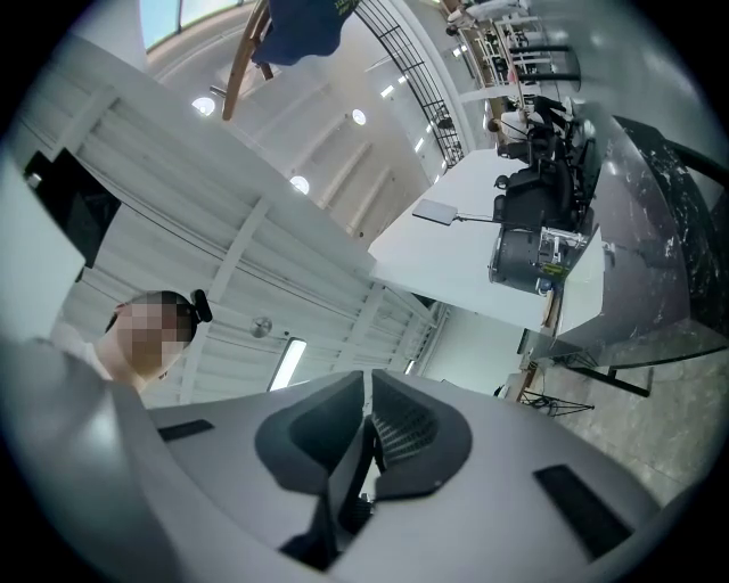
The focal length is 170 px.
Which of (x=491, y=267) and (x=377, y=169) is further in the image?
(x=377, y=169)

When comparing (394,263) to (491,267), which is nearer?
(491,267)

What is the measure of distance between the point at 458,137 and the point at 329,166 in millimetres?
4369

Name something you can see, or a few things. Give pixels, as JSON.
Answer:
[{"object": "cap", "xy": [300, 25]}]

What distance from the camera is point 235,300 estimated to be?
147.9 centimetres

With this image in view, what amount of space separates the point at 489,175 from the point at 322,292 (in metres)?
3.657

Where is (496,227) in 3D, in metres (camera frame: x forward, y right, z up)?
(1.896, 1.734, 0.799)

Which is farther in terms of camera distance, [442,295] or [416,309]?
[416,309]

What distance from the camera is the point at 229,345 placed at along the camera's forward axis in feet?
4.936

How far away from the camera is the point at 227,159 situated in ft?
3.266

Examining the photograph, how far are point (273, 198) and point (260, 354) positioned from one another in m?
1.699

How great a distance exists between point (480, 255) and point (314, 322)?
89.03 inches

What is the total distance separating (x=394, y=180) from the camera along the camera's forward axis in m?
6.835

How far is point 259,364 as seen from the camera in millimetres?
1791

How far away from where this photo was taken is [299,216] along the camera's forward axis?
61.30 inches

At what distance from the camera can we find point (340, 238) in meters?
1.930

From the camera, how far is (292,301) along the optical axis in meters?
1.939

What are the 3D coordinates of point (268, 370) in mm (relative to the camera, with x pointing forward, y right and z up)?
(1887, -1213, -1046)
